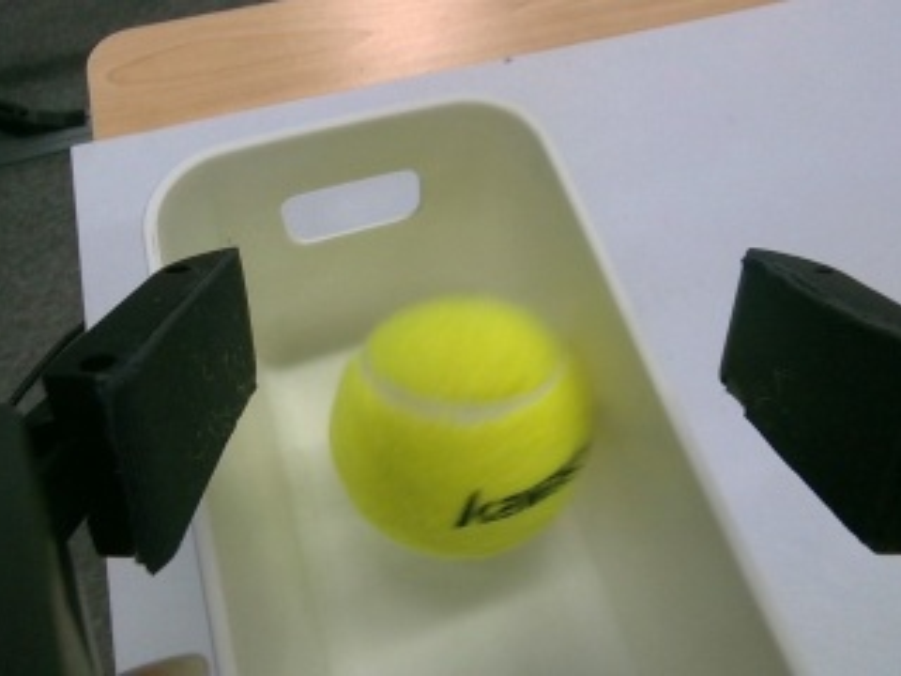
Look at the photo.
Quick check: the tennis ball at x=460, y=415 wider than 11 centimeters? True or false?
false
